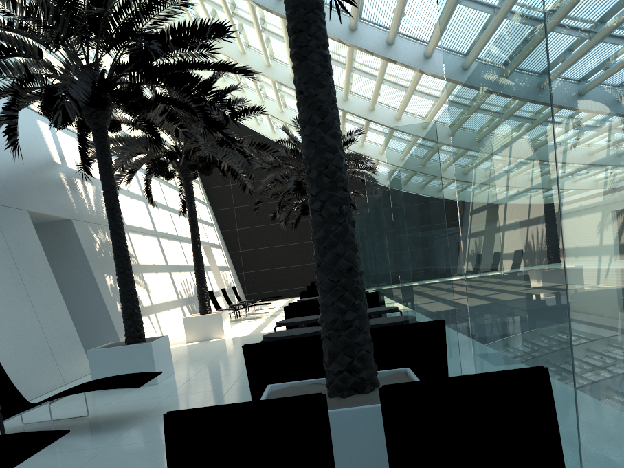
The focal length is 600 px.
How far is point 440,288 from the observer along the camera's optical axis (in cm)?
592

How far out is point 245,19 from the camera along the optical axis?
18879mm

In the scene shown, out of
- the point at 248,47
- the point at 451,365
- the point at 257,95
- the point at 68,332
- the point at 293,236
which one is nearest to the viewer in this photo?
the point at 451,365

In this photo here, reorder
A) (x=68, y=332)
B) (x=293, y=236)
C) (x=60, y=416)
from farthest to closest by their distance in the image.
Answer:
1. (x=293, y=236)
2. (x=68, y=332)
3. (x=60, y=416)

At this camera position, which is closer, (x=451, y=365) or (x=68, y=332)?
(x=451, y=365)

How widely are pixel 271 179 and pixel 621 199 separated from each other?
798 inches

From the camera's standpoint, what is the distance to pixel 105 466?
4737mm

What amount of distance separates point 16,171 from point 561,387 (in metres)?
11.3

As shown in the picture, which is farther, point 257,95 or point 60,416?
point 257,95

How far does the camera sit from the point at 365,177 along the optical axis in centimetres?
885

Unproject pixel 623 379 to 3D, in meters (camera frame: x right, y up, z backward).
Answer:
(1.34, -0.62, -2.53)

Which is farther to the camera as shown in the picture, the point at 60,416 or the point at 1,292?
the point at 1,292

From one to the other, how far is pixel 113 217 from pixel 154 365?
2423 millimetres

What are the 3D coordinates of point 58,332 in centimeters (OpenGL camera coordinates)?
(-456, -176, -1058)

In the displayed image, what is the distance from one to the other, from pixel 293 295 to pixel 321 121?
30.6 m

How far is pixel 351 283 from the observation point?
359 centimetres

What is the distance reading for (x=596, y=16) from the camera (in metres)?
2.62

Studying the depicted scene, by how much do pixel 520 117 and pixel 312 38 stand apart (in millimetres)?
1303

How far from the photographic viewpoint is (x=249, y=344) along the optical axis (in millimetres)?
4747

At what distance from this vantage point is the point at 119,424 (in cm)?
632

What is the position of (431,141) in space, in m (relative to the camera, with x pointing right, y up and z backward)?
(1.15, 0.86, -6.00)

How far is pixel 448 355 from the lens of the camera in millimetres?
5877

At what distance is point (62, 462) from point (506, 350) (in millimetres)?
4034
